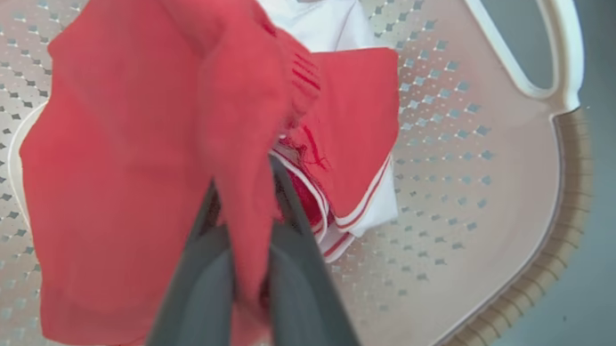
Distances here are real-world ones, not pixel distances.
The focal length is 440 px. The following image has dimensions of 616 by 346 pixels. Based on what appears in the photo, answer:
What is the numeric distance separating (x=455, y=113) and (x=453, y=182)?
0.132 feet

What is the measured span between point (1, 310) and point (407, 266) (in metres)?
0.202

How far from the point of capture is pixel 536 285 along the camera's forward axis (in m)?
0.189

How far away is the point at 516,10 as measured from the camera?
36.2 centimetres

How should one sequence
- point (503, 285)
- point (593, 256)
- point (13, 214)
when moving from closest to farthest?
1. point (503, 285)
2. point (13, 214)
3. point (593, 256)

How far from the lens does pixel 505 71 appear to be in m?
0.222

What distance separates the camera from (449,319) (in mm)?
194

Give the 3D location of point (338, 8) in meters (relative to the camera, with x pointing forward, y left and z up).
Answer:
(0.265, -0.019, 0.102)

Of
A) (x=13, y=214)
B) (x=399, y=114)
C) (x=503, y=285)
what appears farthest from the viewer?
(x=399, y=114)

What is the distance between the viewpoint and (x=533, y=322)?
0.368 metres

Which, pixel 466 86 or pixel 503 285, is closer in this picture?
pixel 503 285

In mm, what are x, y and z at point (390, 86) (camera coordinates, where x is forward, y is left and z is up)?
(258, -48, 51)

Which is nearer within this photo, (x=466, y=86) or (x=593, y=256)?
(x=466, y=86)

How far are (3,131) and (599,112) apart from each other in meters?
0.441

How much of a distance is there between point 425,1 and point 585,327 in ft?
0.992

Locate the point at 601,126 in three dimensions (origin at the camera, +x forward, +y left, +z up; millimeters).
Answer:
(377, -241, 39)

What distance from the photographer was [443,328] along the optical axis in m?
0.191

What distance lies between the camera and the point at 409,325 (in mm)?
205

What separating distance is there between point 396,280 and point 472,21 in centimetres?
13.9

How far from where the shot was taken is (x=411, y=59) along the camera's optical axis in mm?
270

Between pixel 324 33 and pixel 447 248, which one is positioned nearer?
pixel 447 248

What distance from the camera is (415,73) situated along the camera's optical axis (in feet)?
0.897

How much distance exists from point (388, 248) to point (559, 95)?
121 millimetres
